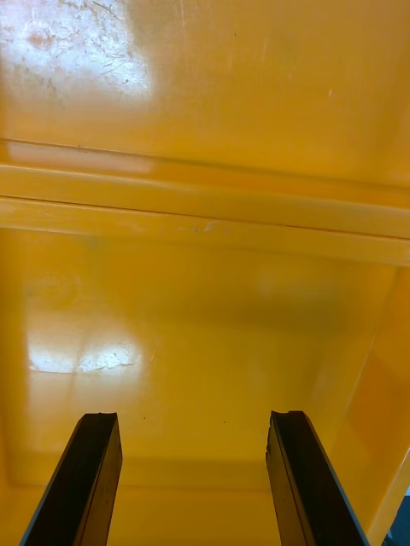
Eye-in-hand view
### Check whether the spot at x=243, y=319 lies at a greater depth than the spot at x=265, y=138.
yes

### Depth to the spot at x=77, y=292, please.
Approximately 24.3 cm.

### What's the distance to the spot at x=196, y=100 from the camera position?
The camera is 20.1 cm from the spot at x=196, y=100.

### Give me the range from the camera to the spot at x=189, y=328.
25.9 cm or so.

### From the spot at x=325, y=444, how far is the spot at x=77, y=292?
Around 26.4 cm.

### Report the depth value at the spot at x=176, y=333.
25.9 cm from the camera.

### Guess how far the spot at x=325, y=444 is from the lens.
I'd say 31.2 cm.

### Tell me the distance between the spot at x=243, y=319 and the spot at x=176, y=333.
I get 5.3 cm.

